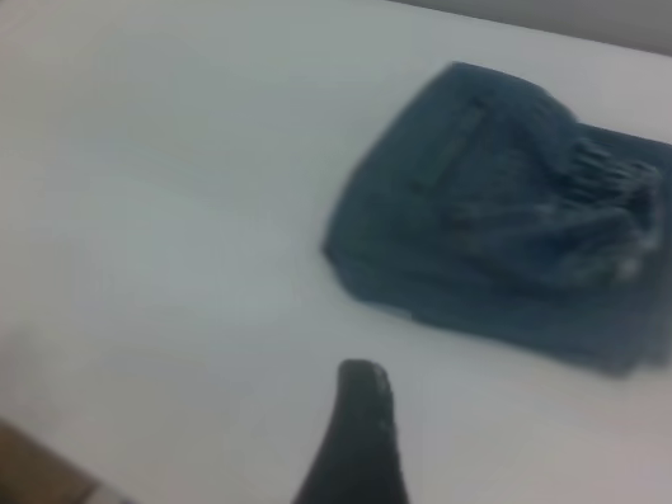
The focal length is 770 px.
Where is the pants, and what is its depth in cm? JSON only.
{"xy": [506, 226], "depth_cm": 56.5}
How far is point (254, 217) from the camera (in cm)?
70.4
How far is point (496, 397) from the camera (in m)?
0.581
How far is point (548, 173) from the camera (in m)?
0.614
